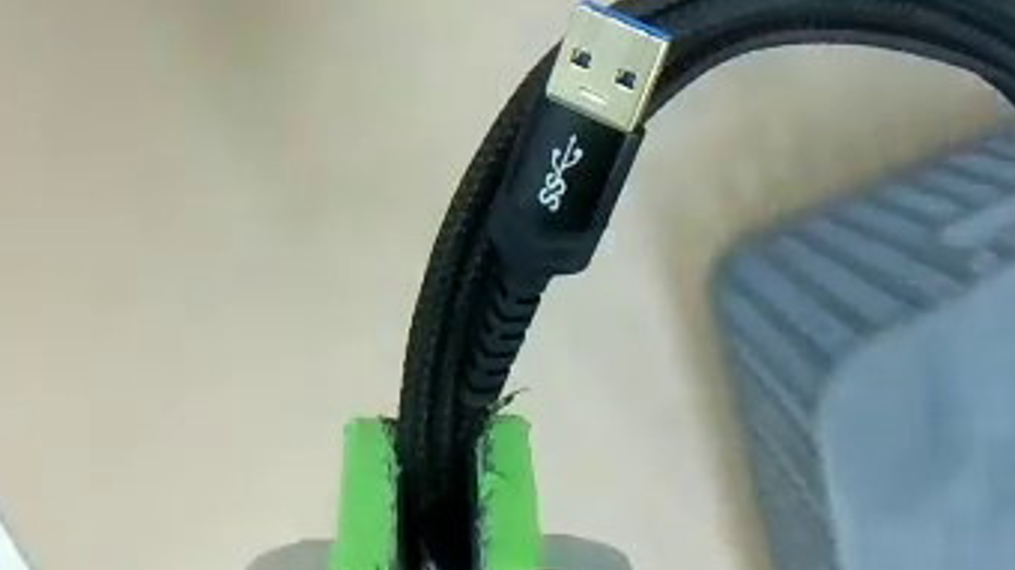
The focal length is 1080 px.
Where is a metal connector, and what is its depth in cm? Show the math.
Location: (613, 55)
Opposite edges: (586, 116), (627, 20)
Apparent span = sqrt((627 - 586)^2 + (116 - 20)^2) = 104 px
Real span ≈ 1.2 cm
Distance from the camera = focal length * real span / apparent span = 1080 * 1.2 / 104 = 12.5 cm
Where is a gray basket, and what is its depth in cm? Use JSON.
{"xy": [944, 547], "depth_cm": 42.7}
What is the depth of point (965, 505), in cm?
42.3
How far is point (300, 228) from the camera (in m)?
0.373
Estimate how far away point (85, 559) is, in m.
0.395
